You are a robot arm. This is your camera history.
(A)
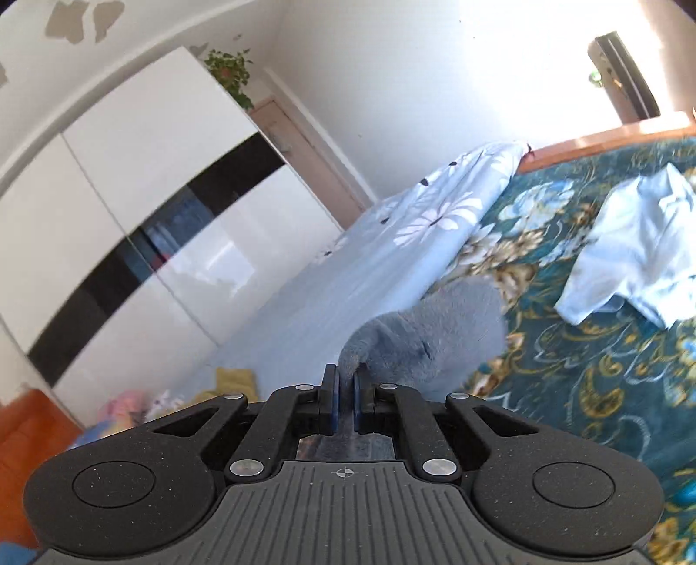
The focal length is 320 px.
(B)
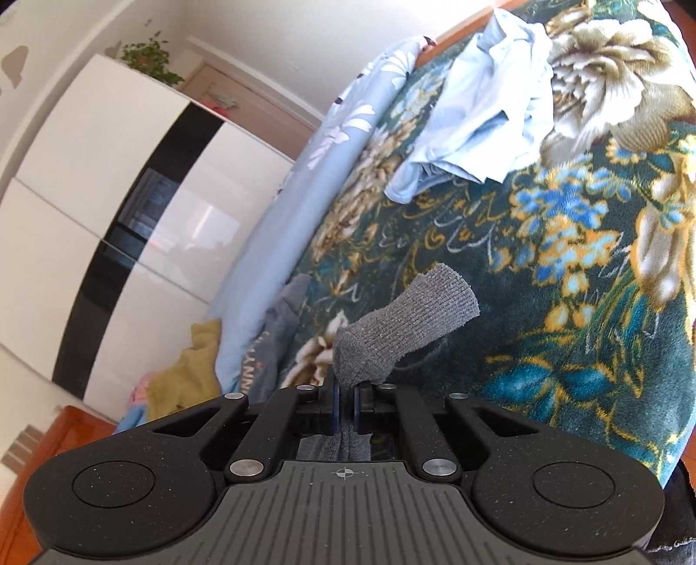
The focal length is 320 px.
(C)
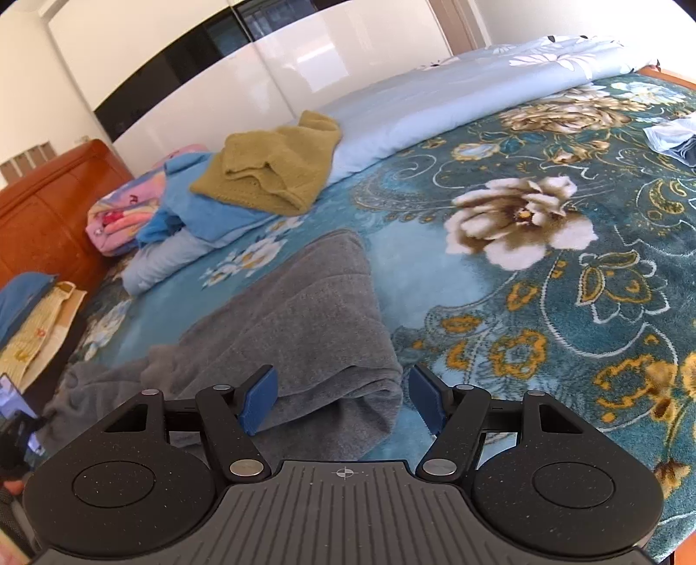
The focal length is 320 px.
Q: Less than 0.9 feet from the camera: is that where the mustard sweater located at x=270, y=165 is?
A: nope
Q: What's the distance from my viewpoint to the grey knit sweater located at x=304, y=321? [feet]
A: It's about 0.7 feet away.
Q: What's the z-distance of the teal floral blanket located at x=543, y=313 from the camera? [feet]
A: The depth is 0.6 feet.
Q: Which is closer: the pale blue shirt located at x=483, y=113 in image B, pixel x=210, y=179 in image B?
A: The pale blue shirt located at x=483, y=113 in image B sits closer.
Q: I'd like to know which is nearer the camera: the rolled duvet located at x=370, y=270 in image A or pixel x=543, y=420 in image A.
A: That would be pixel x=543, y=420 in image A.
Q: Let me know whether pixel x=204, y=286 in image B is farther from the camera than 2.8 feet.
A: yep
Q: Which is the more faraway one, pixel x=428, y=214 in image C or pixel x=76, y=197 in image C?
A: My answer is pixel x=76, y=197 in image C.
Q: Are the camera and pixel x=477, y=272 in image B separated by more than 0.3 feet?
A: yep
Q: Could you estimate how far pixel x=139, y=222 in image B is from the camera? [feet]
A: Roughly 5.4 feet.
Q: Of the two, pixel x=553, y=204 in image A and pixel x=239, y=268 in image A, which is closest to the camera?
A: Pixel x=553, y=204 in image A is closest.
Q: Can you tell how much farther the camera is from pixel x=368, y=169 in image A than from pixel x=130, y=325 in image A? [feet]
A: Pixel x=368, y=169 in image A sits 5.5 feet further back.
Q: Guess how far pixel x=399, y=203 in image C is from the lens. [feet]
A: About 1.3 feet.
